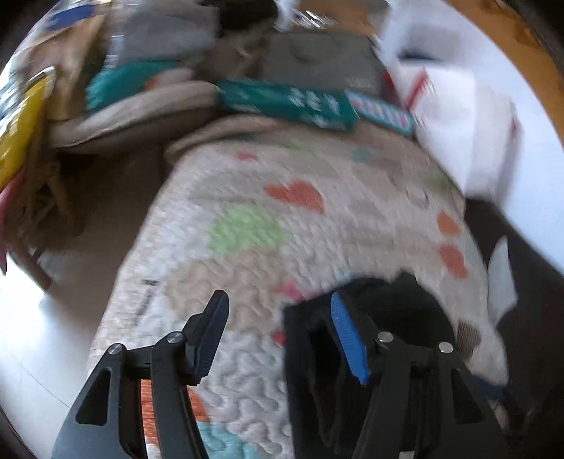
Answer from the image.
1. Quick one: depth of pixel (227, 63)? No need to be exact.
55 centimeters
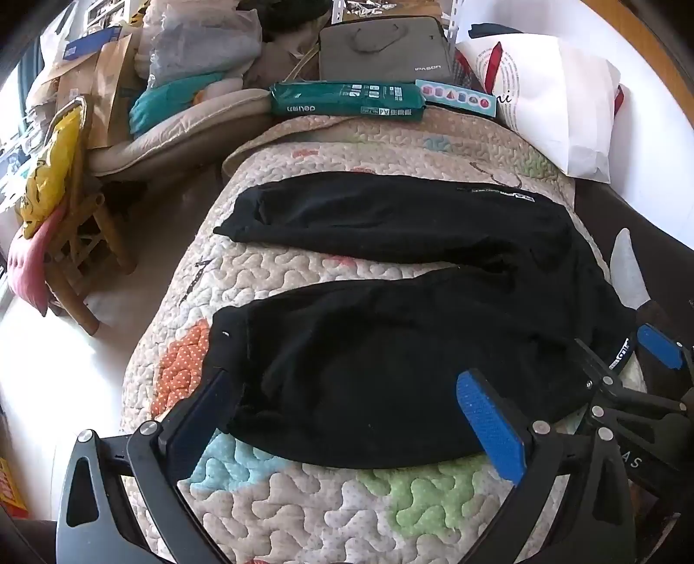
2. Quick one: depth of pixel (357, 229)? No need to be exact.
28 centimeters
